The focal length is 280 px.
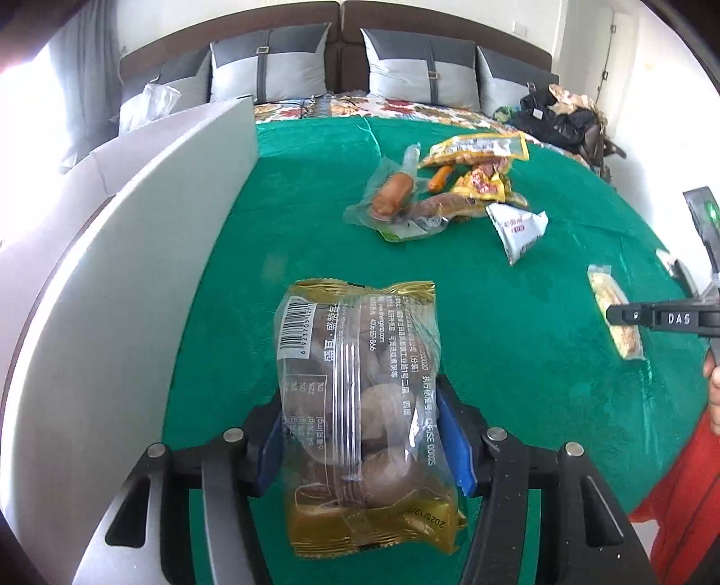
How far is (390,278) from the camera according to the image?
0.665 feet

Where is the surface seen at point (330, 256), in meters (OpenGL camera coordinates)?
(-0.026, 0.041, -0.213)

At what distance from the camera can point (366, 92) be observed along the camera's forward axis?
3.306 feet

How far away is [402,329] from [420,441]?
0.142 ft

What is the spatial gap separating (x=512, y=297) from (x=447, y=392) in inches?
5.52

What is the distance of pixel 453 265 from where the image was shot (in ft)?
0.706

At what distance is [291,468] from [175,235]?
0.504 feet

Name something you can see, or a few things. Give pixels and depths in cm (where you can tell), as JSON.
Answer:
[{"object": "white triangular packet", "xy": [517, 227], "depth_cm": 21.6}, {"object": "white box wall", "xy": [134, 279], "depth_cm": 10.4}, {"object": "green cloth", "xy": [314, 224], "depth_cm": 23.8}, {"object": "red sleeve", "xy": [702, 427]}]

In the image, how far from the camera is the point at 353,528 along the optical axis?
7.5cm

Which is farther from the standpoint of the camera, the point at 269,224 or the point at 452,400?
the point at 269,224

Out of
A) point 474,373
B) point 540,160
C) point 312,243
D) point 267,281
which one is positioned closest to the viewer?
point 474,373

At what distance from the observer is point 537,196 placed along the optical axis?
0.321 metres

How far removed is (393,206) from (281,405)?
19.7cm

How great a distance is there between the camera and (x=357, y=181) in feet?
0.965

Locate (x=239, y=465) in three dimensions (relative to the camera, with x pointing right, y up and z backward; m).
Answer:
(-0.035, -0.044, -0.062)

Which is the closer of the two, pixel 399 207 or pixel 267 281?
pixel 267 281

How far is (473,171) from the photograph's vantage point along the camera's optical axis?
283mm

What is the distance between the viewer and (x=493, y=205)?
0.225m
